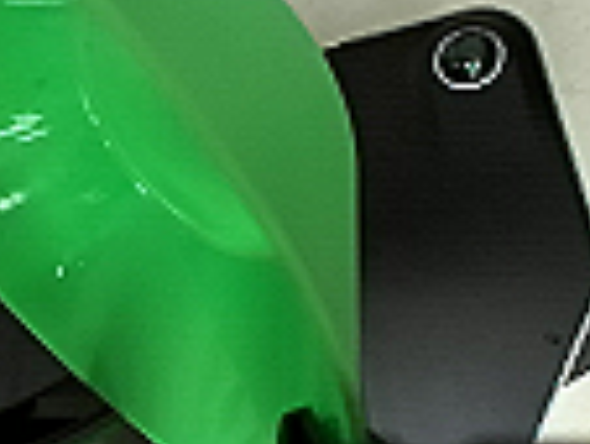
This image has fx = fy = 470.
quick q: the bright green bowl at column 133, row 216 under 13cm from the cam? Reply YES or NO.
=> NO
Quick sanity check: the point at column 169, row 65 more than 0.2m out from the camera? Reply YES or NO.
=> NO
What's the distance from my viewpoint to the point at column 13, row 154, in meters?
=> roughly 0.198m
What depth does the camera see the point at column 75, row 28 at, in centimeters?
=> roughly 18.0cm
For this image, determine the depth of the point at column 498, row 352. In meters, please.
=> roughly 0.381m
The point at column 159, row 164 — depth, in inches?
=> roughly 8.0in
